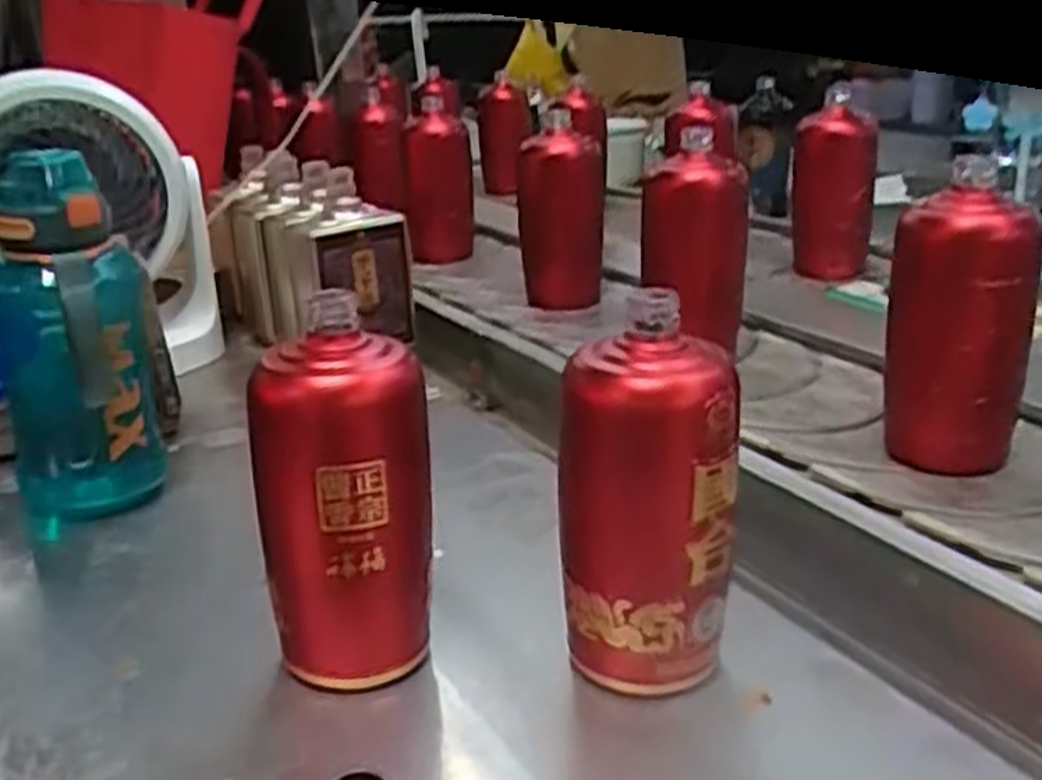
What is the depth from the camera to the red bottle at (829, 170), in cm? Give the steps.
Opposite edges: (840, 81), (829, 282)
Real span across the line of sight ≈ 21.3 cm
Span in the image = sqrt((840 - 829)^2 + (282 - 81)^2) = 201 px
Focal length ≈ 1010 px
Distance from the camera = focal length * real span / span in the image = 1010 * 21.3 / 201 = 107.0 cm
